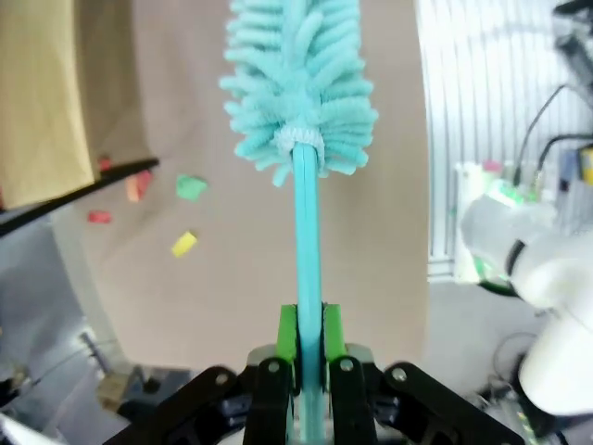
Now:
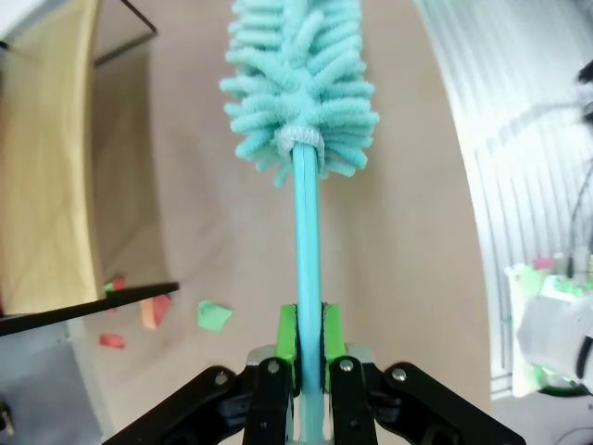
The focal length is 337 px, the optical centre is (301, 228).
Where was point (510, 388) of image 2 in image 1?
[451, 274]
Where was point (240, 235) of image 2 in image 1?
[215, 115]
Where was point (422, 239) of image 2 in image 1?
[375, 129]
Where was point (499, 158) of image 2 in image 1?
[464, 65]
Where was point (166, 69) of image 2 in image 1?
out of view
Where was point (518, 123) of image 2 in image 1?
[489, 36]
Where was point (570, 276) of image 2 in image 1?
[515, 184]
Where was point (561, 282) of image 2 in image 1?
[506, 187]
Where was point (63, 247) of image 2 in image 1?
[60, 141]
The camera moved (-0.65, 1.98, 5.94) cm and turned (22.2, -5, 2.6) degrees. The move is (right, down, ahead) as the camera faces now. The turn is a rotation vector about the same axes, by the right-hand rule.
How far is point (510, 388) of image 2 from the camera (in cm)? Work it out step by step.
Match in image 1: (451, 274)
Lens distortion: too large to triangulate
Depth ~ 47.9 cm
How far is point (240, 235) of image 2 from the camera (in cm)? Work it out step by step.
Match in image 1: (215, 115)
Lens distortion: too large to triangulate
Depth ~ 41.6 cm
